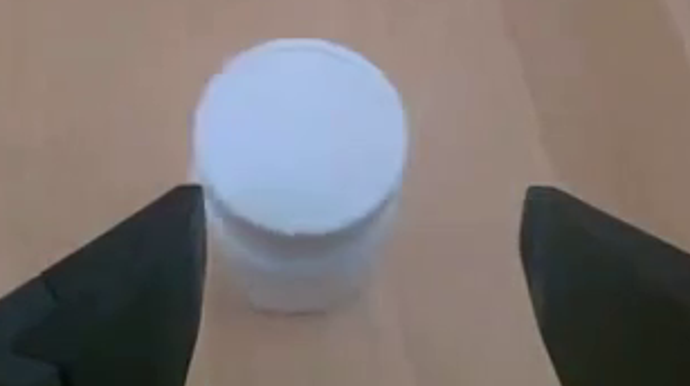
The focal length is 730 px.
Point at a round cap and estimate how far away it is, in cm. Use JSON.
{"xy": [302, 133], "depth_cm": 12.0}
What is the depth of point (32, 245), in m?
0.181
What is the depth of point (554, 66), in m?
0.205
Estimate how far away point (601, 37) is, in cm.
20.9
